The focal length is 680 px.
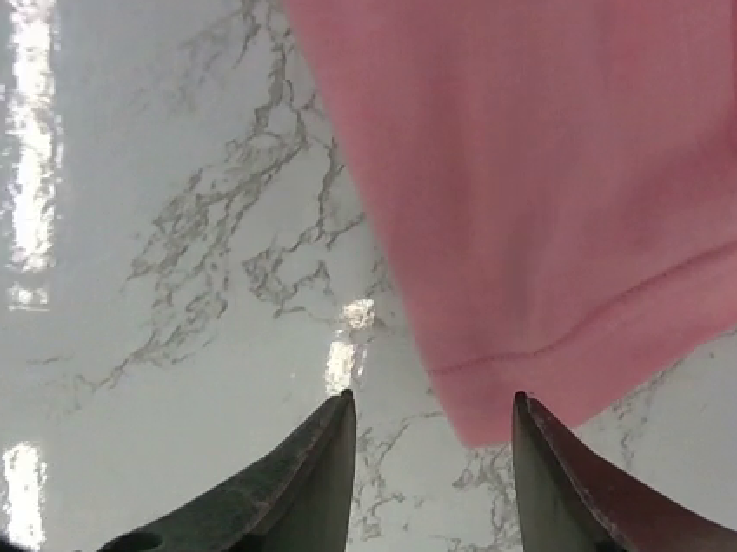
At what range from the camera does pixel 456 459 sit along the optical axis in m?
0.196

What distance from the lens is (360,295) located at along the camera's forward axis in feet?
0.568

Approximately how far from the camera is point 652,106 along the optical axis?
155 mm

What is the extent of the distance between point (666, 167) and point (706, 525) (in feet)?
0.339

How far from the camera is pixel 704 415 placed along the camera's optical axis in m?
0.197

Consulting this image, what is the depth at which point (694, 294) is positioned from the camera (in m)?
0.163

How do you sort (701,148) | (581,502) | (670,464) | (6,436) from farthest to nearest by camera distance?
(670,464), (6,436), (701,148), (581,502)

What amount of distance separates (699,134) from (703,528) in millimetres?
111

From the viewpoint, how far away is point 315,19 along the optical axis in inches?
5.74

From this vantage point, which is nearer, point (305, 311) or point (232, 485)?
point (232, 485)

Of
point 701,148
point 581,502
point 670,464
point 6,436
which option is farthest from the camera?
point 670,464

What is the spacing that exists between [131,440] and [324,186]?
0.283ft

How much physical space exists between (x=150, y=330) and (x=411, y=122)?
0.081m

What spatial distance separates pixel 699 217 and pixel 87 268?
5.73 inches

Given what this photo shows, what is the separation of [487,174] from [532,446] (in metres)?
0.071

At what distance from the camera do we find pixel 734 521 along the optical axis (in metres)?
0.216

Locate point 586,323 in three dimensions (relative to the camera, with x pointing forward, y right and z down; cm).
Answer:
(16.3, 5.4, 1.2)

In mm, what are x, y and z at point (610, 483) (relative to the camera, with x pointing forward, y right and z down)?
(90, 34, 29)

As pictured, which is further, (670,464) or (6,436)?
(670,464)

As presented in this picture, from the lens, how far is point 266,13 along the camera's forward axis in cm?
14.7

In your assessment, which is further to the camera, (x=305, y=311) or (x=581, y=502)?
(x=305, y=311)

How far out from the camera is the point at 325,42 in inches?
5.81

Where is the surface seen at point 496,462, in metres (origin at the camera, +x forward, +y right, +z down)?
(0.198, 0.038, 0.056)
